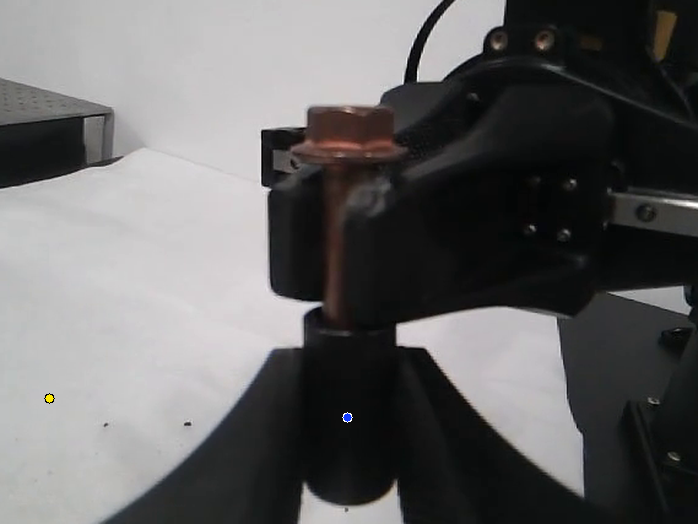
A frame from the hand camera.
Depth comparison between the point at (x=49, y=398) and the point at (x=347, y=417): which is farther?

point at (x=49, y=398)

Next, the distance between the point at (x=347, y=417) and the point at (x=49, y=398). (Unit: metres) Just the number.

0.312

